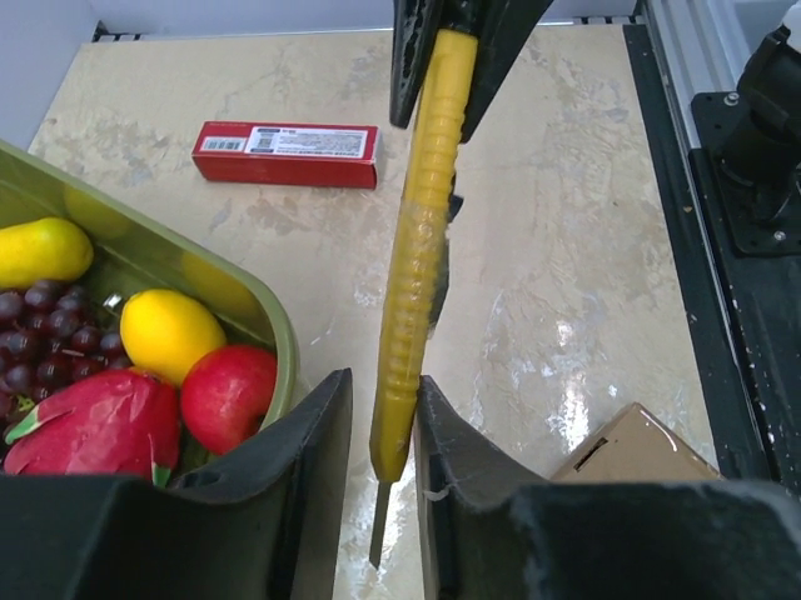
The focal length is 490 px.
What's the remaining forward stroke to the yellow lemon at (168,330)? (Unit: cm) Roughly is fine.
14 cm
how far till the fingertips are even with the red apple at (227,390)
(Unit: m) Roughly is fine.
0.09 m
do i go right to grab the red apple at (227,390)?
no
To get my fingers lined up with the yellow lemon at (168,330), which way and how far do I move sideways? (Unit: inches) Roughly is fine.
left by 6 in
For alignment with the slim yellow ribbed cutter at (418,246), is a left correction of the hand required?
no
